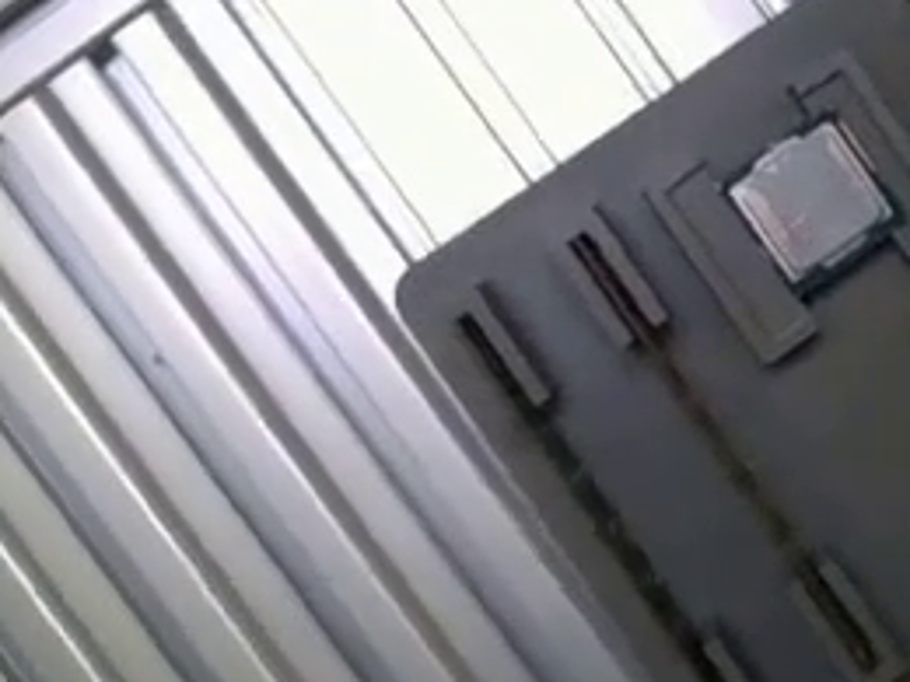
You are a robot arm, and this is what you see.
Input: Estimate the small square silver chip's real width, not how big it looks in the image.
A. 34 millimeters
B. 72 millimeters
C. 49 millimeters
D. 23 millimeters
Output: A.
